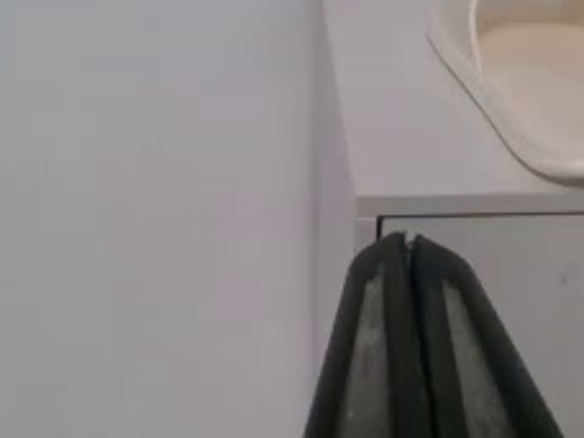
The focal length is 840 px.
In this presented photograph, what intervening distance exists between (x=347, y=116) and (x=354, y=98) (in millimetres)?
21

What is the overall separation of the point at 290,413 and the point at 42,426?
256 mm

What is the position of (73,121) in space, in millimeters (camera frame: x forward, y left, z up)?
(681, 174, 76)

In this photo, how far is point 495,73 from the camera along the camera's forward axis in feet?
1.445

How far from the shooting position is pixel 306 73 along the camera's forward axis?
2.189ft

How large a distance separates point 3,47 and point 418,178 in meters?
0.401

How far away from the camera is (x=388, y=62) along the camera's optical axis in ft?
1.591

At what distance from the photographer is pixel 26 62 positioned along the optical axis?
656mm

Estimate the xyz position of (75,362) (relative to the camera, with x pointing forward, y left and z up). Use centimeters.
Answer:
(80.8, 21.0, -14.0)

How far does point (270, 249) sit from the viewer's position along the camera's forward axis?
2.461ft

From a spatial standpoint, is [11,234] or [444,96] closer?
[444,96]

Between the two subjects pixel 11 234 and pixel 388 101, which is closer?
pixel 388 101

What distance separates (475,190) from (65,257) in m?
0.473

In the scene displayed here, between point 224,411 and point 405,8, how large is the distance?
47.0 centimetres

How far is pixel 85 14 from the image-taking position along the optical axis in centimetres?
64.1

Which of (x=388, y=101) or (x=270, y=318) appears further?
(x=270, y=318)

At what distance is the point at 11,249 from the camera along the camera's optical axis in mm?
740

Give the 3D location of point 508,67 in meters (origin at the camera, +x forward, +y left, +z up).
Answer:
(0.445, -0.114, 0.080)

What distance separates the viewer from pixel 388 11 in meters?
0.555

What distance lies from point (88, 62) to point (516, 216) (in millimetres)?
399

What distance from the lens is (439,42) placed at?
482 mm
